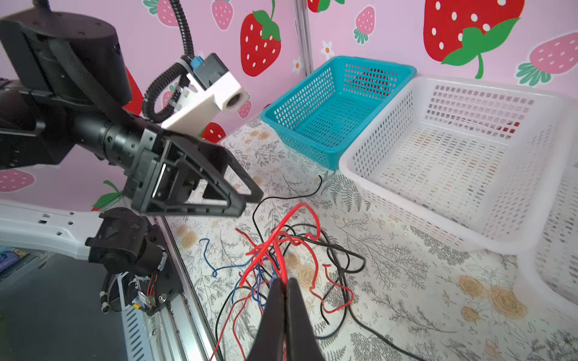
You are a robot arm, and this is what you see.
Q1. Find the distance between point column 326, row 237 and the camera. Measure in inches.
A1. 15.8 inches

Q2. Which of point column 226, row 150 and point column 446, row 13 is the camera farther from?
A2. point column 446, row 13

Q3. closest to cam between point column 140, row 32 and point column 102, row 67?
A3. point column 102, row 67

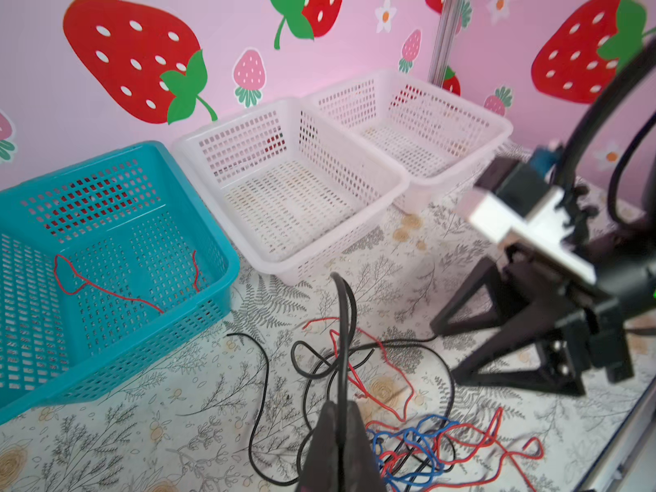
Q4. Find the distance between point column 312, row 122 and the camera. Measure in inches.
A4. 21.8 inches

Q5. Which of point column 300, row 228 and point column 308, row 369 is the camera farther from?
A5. point column 300, row 228

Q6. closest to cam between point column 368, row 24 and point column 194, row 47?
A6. point column 194, row 47

